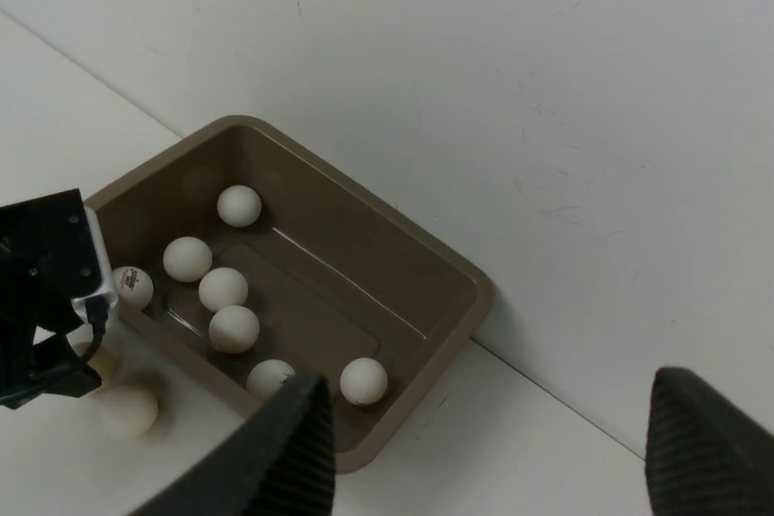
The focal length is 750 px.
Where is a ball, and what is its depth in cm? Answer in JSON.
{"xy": [188, 253], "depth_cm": 66.1}
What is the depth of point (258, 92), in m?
0.697
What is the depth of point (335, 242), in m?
0.715
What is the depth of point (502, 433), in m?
0.675
